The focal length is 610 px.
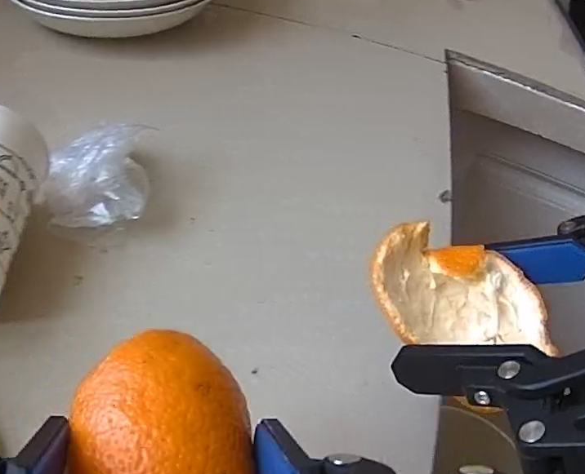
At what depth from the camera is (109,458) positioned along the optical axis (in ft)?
0.404

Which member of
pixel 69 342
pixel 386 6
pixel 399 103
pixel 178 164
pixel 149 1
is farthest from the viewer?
pixel 386 6

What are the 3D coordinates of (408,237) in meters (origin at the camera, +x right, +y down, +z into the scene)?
(0.042, 0.000, 0.216)

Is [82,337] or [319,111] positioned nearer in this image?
[82,337]

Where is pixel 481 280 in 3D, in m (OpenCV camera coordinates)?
(0.070, 0.015, 0.216)

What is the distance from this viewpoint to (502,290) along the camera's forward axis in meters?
0.215

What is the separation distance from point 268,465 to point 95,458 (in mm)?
39

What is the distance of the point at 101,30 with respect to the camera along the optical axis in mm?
408

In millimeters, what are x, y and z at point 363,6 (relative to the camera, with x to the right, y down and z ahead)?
(76, -223, 563)

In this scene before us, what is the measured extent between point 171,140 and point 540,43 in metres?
0.452

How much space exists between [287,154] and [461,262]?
174 mm

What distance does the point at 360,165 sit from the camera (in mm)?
375

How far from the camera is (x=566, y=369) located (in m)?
0.149

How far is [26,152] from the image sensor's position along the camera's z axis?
255 millimetres

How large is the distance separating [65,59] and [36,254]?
195 mm

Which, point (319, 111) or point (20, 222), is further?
point (319, 111)

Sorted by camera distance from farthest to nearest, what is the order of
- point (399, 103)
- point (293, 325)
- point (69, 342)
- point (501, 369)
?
point (399, 103)
point (293, 325)
point (69, 342)
point (501, 369)

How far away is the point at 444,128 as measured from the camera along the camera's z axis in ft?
1.407

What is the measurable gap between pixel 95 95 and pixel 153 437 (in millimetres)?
306

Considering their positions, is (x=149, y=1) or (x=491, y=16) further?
(x=491, y=16)

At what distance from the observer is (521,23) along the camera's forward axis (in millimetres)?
635

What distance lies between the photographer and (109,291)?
27.2 cm

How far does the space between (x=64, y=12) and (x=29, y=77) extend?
0.174 ft
